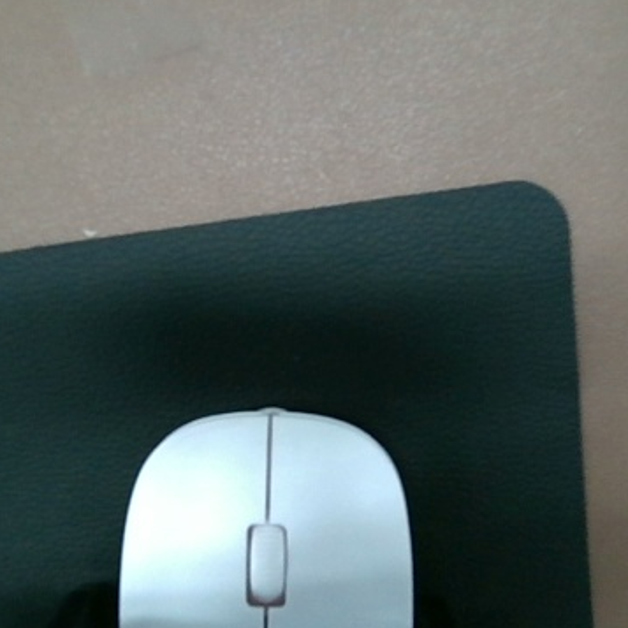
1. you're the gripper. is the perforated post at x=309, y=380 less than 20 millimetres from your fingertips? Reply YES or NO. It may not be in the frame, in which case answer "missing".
missing
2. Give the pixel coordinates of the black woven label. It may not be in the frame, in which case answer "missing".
missing
